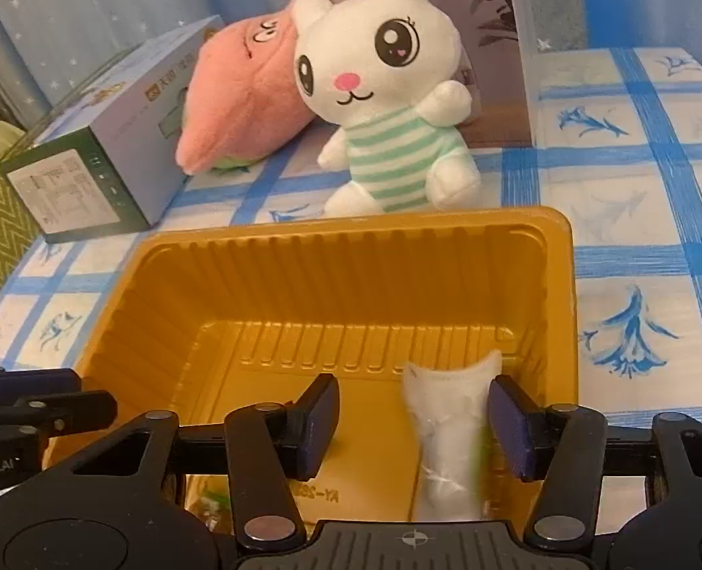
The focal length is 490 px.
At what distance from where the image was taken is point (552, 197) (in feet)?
1.054

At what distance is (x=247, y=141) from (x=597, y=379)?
1.144 ft

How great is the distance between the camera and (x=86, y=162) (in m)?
0.418

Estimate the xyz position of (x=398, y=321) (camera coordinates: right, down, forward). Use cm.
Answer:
(2.8, 2.1, 28.7)

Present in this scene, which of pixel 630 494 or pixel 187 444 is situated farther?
pixel 630 494

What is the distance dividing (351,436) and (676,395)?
0.172 meters

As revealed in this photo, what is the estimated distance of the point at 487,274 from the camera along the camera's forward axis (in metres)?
0.246

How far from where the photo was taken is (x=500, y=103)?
34.6 centimetres

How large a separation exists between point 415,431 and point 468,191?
14.1 centimetres

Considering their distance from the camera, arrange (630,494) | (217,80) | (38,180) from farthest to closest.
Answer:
(38,180), (217,80), (630,494)

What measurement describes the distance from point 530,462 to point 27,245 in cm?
129.6

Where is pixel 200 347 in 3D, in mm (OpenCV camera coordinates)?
(-106, 44, 334)

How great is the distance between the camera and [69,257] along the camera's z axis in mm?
498

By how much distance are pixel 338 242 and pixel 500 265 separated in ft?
0.280

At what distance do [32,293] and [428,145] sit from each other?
1.522 ft

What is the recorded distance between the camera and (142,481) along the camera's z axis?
68mm

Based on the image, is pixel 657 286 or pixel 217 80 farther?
pixel 217 80

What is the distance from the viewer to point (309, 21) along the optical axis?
31.8cm

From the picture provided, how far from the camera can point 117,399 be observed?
0.281m

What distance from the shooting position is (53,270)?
494mm

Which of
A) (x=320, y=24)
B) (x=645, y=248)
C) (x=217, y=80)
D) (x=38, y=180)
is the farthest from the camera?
(x=38, y=180)

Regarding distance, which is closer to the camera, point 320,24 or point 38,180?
point 320,24

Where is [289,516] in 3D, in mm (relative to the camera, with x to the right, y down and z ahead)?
(-9, 32, 63)
